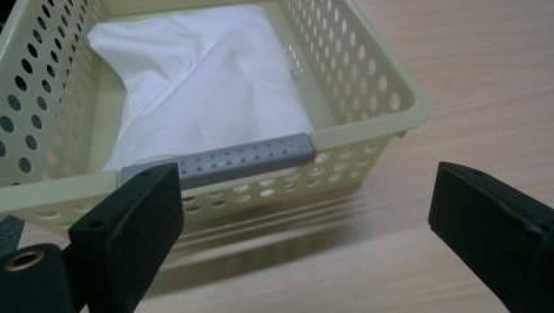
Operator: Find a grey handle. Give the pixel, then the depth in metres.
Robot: (248, 158), 0.117 metres
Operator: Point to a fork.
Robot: can't see any fork
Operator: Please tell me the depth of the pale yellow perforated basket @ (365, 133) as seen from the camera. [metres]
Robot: 0.127 metres
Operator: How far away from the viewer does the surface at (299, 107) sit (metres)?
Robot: 0.224 metres
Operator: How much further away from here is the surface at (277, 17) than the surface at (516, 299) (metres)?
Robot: 0.255 metres
